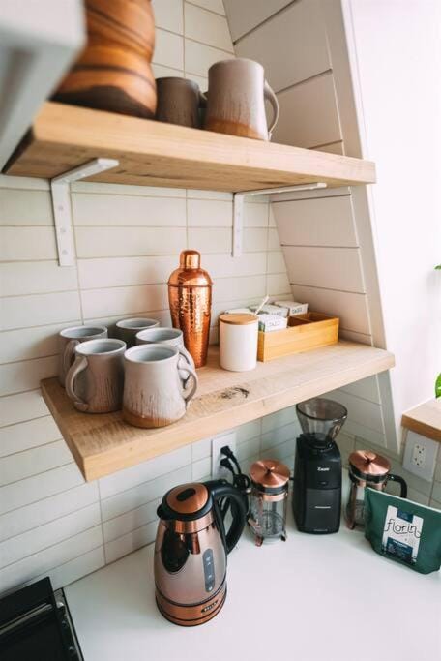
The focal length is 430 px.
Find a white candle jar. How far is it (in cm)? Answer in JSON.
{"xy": [238, 342], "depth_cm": 79.7}
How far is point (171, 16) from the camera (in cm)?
78.5
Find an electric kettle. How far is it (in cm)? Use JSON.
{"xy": [194, 550], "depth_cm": 77.9}
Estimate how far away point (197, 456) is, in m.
1.016
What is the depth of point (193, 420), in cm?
63.5
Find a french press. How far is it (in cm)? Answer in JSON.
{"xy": [268, 499], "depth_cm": 94.7}
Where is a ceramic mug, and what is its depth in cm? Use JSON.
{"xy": [156, 385], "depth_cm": 60.2}
